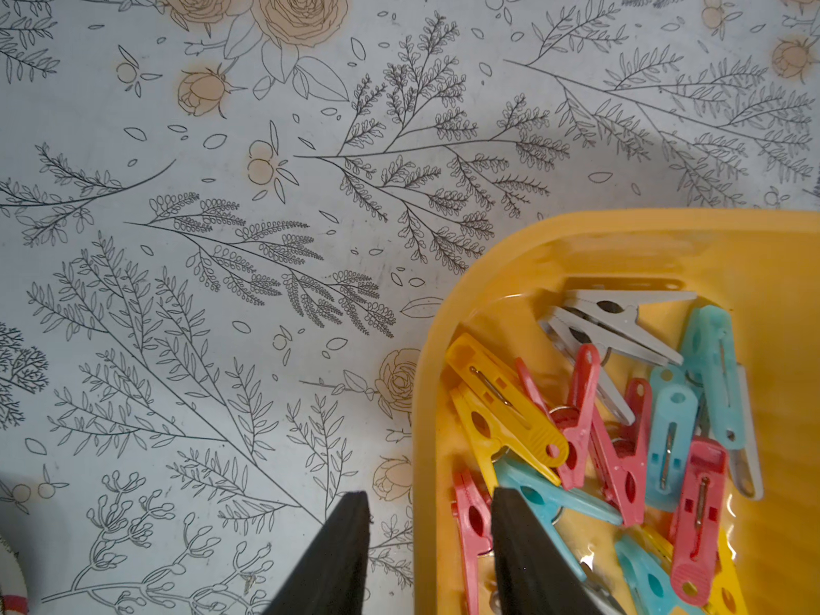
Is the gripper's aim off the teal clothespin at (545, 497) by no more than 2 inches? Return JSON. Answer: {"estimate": false}
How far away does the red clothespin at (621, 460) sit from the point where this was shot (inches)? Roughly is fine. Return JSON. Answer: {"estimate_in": 6}
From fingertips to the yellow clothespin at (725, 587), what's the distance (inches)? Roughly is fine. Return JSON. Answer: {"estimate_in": 6}
